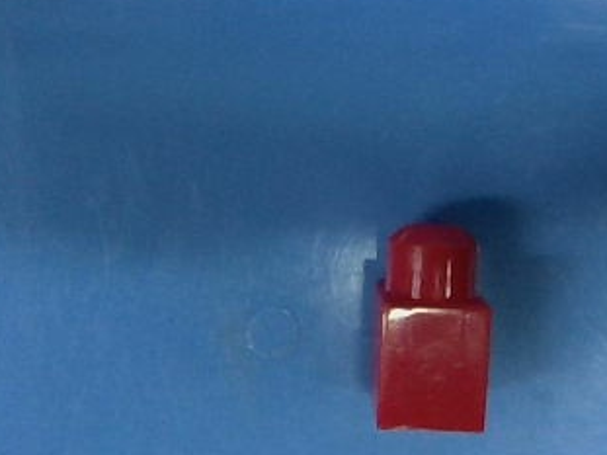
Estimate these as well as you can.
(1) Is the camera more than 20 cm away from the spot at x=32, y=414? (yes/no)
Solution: Yes.
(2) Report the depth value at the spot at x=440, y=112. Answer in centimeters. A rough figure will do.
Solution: 27 cm.
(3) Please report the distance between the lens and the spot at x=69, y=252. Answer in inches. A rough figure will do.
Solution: 11 in.
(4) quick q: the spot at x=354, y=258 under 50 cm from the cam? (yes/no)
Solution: Yes.
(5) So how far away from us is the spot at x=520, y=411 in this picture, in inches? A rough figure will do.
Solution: 11 in.
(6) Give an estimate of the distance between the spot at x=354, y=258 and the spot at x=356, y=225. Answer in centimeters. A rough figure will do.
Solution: 1 cm.
